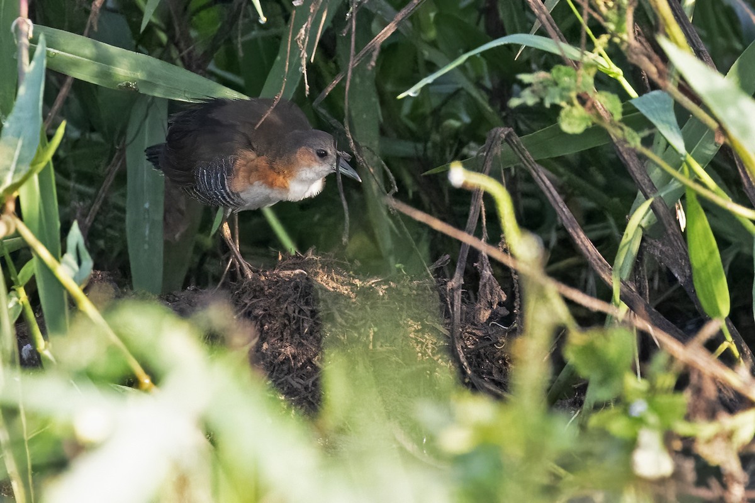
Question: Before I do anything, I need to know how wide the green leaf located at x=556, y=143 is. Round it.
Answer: 2 cm

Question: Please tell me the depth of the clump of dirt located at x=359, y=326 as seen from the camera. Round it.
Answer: 75 cm

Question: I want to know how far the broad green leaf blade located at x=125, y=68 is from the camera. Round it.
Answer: 82 cm

